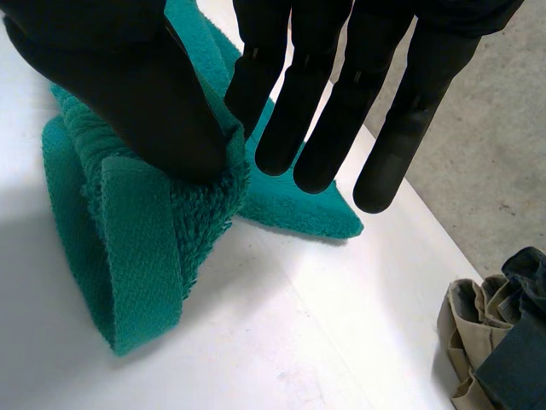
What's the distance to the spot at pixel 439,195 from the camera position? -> 653 millimetres.
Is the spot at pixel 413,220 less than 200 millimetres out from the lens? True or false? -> False.
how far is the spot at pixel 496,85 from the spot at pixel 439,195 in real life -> 212 millimetres.
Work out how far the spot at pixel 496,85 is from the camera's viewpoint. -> 579 millimetres.
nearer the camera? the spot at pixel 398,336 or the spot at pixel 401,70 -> The spot at pixel 398,336.
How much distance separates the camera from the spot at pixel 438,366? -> 280 millimetres.
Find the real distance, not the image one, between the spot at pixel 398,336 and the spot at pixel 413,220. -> 284 millimetres.
